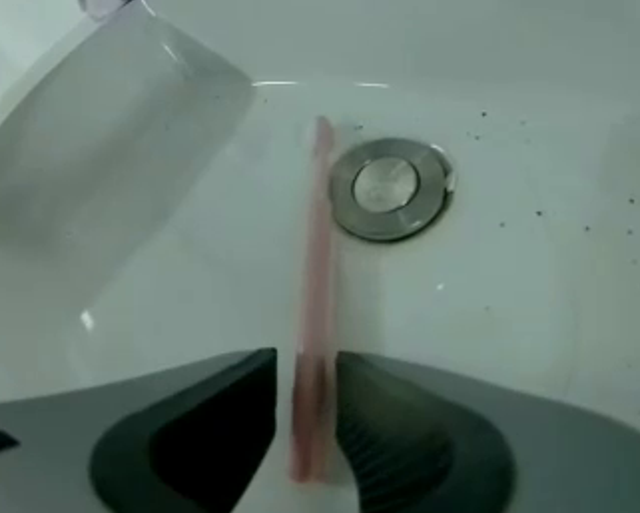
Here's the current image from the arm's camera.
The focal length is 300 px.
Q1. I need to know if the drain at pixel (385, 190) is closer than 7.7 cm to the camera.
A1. no

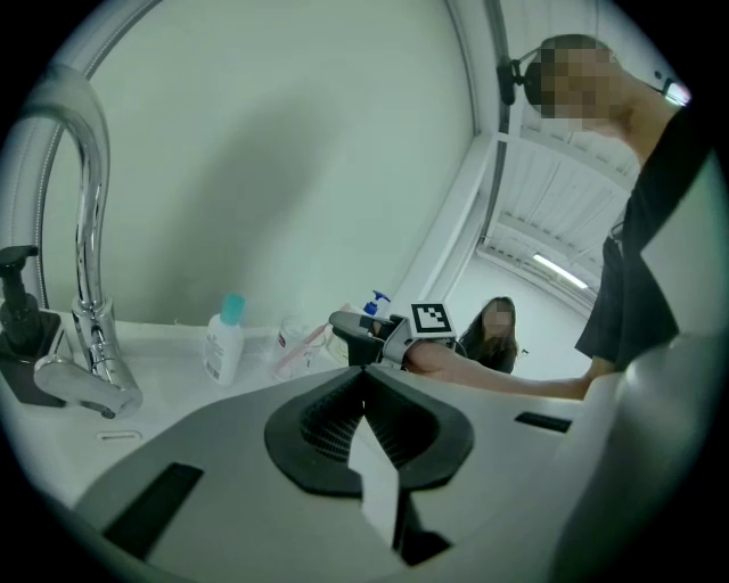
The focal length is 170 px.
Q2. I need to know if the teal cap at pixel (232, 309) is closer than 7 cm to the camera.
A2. no

